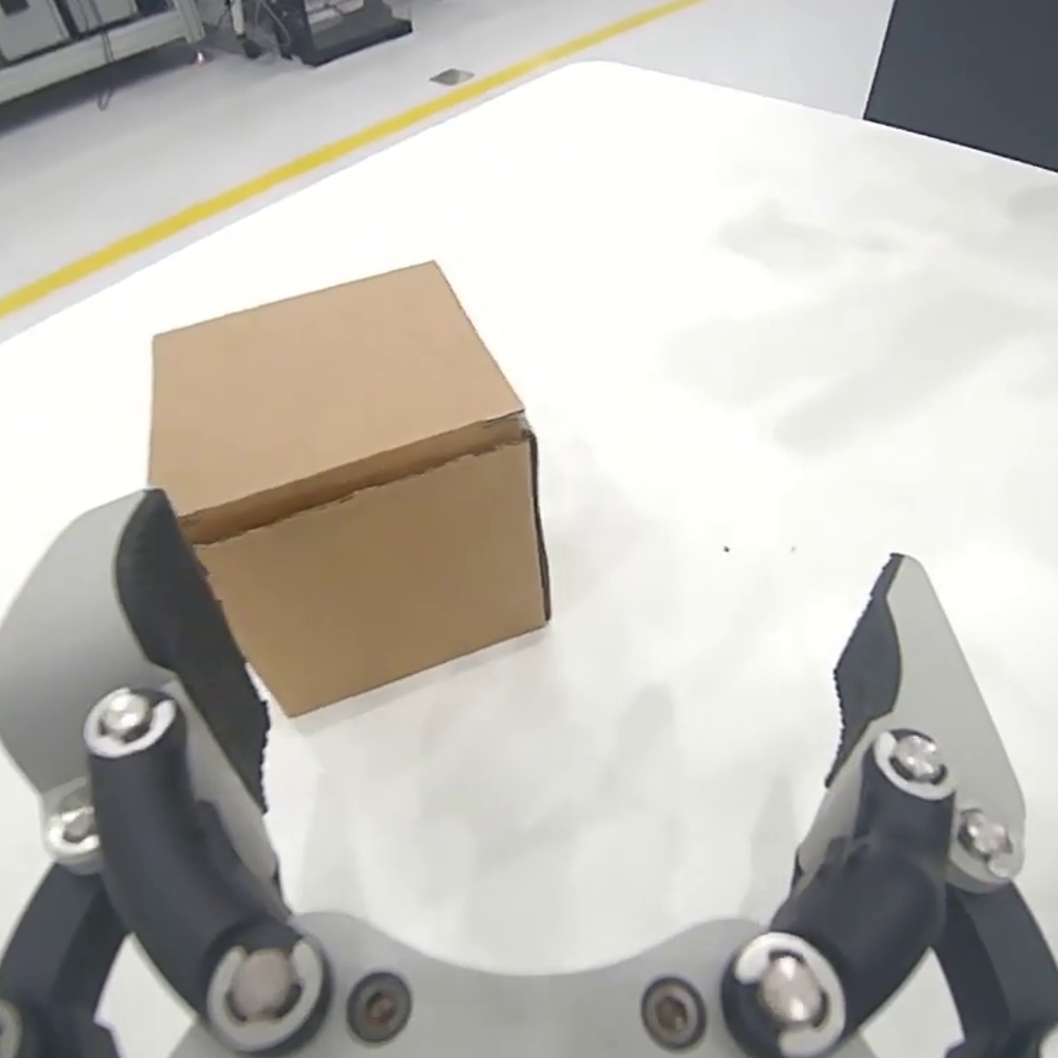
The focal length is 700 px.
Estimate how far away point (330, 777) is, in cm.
19.3
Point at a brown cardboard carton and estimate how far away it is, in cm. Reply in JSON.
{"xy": [339, 446], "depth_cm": 15.0}
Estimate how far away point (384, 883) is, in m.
0.174
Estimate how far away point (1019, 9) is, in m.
0.716
